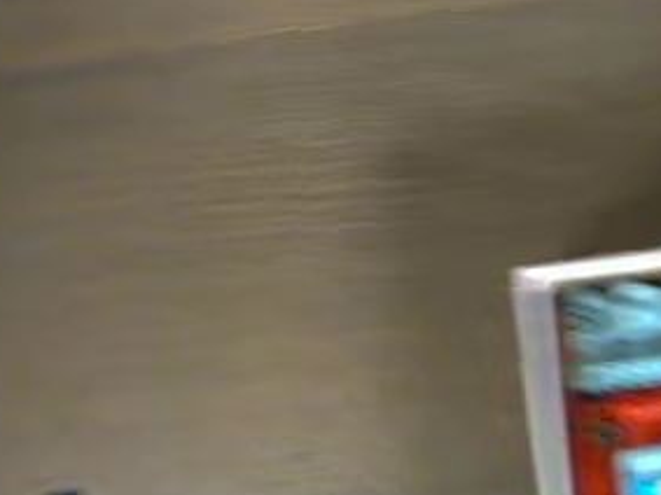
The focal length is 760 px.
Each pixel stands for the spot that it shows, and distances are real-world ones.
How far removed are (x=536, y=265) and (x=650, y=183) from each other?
0.216 feet

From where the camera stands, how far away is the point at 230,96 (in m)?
0.403

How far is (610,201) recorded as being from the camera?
0.339 metres

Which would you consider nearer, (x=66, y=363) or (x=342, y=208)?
(x=342, y=208)

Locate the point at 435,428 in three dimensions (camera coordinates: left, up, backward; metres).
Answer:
(-0.049, -0.084, -0.347)

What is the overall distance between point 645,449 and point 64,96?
0.341 metres

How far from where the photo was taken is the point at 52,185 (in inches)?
16.62

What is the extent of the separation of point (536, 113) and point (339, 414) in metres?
0.172

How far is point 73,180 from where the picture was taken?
41.9 cm

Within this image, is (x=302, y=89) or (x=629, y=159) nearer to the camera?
(x=629, y=159)

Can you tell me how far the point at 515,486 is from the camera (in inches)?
13.10

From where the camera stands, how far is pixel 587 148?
1.138 ft

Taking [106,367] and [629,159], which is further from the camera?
[106,367]

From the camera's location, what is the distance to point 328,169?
0.382 meters

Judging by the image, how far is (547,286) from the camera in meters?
0.250

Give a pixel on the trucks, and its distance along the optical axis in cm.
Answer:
[650, 412], 25.6 cm

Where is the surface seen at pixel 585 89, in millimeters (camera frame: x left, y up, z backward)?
(-122, 76, -352)

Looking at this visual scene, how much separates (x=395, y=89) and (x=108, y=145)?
0.153 metres
